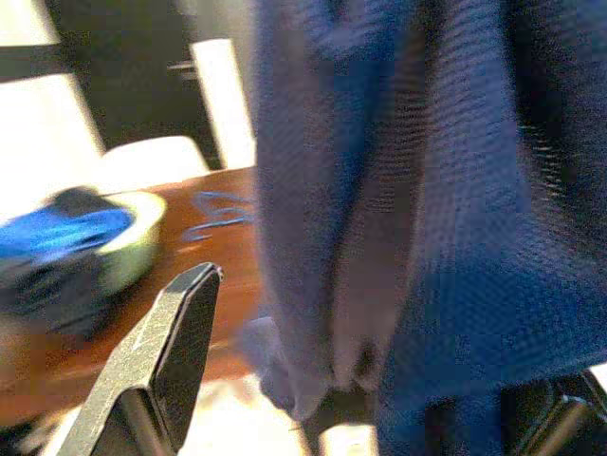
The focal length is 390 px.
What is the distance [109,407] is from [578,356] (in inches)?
2.91

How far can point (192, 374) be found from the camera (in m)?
0.08

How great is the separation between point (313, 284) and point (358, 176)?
0.106ft

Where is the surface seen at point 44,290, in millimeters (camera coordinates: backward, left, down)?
(-370, 250, 60)

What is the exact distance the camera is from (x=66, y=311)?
38.5 cm

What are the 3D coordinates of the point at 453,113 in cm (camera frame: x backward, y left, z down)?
(-5.5, -2.1, -1.6)

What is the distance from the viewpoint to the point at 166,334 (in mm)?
74

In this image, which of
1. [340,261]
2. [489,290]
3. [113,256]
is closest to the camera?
[489,290]

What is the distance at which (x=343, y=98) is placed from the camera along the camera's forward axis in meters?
0.06

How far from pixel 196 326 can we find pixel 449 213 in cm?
6.0

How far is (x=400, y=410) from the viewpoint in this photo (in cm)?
7.2

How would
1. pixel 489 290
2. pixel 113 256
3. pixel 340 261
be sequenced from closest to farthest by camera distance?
pixel 489 290 < pixel 340 261 < pixel 113 256

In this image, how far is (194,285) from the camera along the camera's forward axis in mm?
89

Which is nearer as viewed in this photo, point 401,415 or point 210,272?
point 401,415

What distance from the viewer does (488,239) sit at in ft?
0.19

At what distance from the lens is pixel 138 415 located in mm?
66

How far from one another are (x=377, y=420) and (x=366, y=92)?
6.4 cm

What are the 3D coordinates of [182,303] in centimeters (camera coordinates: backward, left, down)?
(-8.2, 2.6, 1.6)

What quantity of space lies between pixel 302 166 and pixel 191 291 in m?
0.04

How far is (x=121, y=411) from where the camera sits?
6.4cm

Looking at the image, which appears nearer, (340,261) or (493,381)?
(493,381)

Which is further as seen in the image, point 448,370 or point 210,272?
point 210,272
